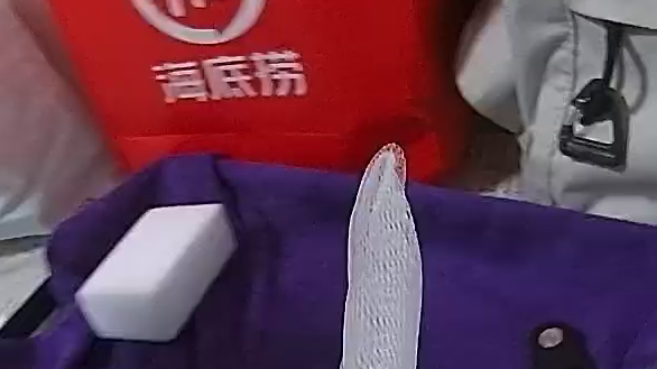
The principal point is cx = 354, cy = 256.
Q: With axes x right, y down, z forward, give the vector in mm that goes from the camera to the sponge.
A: -105, 6, 324
